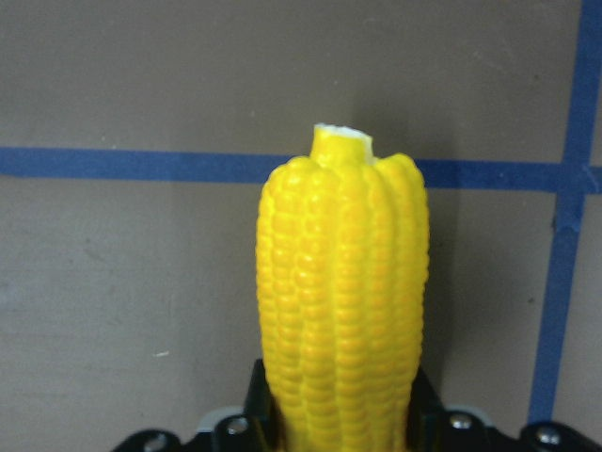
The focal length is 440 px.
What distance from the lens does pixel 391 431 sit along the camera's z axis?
0.407 feet

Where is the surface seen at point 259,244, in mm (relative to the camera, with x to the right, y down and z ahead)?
(-12, 5, 124)

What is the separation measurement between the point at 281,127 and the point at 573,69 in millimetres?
103

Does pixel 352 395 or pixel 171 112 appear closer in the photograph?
pixel 352 395

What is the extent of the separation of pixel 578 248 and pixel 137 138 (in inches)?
6.48

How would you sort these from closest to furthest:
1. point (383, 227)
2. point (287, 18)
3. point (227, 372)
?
point (383, 227) < point (287, 18) < point (227, 372)

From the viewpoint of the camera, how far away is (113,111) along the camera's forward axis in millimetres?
148

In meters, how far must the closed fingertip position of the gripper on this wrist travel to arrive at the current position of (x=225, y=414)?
0.044

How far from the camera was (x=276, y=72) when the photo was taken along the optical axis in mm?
148

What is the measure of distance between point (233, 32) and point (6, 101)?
8.0 cm

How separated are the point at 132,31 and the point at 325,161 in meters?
0.083

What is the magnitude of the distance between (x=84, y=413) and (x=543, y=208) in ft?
0.620

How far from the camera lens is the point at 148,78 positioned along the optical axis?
0.147 metres

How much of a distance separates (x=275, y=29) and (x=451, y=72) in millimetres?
62

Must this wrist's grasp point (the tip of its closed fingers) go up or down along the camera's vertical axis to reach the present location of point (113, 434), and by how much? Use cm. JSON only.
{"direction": "down", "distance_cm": 2.3}

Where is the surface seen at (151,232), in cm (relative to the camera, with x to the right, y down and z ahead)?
(-5.4, 0.2, 15.6)

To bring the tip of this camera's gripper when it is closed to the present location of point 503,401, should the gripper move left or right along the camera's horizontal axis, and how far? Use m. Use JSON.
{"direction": "right", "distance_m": 0.068}

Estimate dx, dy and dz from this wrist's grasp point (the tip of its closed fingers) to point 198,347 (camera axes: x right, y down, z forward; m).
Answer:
(-0.051, -0.013, 0.003)

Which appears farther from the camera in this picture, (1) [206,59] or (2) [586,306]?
(2) [586,306]

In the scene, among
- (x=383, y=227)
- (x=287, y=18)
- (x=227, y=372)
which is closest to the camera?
(x=383, y=227)

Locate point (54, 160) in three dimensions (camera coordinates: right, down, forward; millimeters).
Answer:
(-86, -23, 150)

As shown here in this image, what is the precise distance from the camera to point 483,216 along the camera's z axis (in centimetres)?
15.9

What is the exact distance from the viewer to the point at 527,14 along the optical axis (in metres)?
0.147

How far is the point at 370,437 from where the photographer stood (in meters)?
0.121

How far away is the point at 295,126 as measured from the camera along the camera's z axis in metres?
0.151

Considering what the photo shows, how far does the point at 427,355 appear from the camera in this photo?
0.168 meters

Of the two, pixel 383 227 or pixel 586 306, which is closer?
pixel 383 227
